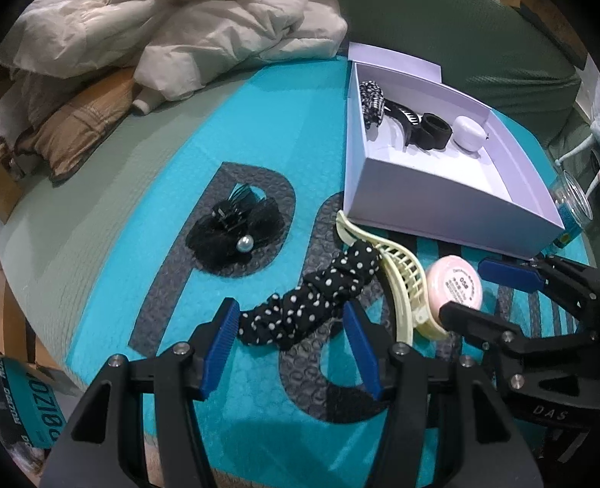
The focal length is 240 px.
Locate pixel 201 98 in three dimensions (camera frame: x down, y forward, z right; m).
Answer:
(-0.228, 0.292, -0.152)

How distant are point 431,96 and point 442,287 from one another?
27.5 cm

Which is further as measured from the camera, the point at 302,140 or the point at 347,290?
the point at 302,140

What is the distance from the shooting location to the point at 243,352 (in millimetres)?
125

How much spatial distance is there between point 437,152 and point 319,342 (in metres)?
0.241

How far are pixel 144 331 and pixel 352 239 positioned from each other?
155mm

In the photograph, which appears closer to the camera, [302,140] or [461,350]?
[461,350]

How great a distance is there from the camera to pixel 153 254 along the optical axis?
0.502 ft

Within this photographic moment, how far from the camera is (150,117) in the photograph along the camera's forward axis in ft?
0.891

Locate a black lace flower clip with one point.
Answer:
[239,231]

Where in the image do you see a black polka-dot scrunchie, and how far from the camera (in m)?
(308, 300), 0.127 m

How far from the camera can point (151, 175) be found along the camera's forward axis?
0.201 metres

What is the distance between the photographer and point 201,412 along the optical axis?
0.337 feet

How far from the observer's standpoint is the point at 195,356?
0.072 meters

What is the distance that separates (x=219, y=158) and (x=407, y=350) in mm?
214

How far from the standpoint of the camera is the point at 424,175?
0.120 meters

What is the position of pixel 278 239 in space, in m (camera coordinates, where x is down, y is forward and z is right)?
(-0.003, 0.165, -0.015)

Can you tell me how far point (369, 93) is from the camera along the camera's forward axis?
0.223 m

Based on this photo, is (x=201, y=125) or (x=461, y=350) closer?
(x=461, y=350)
